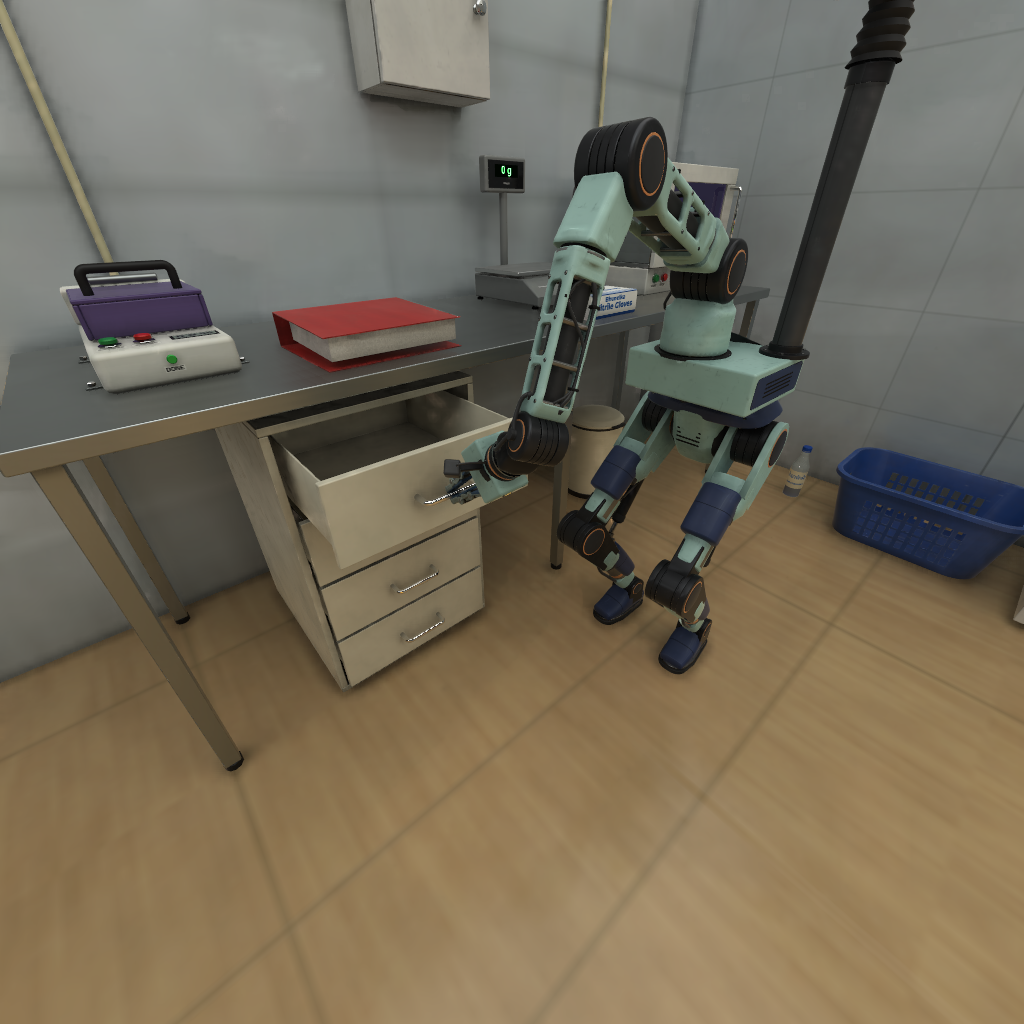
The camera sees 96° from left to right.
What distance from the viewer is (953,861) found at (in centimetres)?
92.7

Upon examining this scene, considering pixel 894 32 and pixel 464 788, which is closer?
pixel 894 32

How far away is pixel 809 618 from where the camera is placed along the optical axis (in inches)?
58.41

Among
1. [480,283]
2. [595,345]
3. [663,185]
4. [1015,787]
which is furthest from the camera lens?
[595,345]

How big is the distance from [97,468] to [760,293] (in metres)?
2.28

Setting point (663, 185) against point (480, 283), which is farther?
point (480, 283)

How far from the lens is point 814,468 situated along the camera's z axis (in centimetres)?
225.3

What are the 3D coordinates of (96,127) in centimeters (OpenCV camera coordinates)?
(-91.5, -84.7, 100.4)

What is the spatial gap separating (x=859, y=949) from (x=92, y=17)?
2.34 metres

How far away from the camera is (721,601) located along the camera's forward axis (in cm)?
155.1

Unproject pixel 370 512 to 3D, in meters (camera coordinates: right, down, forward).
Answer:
(-0.251, 0.001, 0.809)

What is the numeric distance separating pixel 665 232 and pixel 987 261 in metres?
1.76

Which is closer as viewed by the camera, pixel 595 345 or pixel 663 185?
pixel 663 185

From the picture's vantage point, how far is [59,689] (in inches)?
50.39

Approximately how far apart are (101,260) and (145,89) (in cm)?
38.9

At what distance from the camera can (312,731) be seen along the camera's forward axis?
1170 mm

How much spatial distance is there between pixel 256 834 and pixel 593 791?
29.06 inches

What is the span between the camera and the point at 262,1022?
29.46 inches

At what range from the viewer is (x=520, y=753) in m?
1.12

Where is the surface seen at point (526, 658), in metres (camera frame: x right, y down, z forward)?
(0.043, 0.436, 1.358)

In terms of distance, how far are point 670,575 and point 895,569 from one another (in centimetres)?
126.8

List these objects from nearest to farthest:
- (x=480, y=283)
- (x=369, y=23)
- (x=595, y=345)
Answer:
(x=369, y=23) < (x=480, y=283) < (x=595, y=345)

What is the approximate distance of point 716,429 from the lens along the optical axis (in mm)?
1038
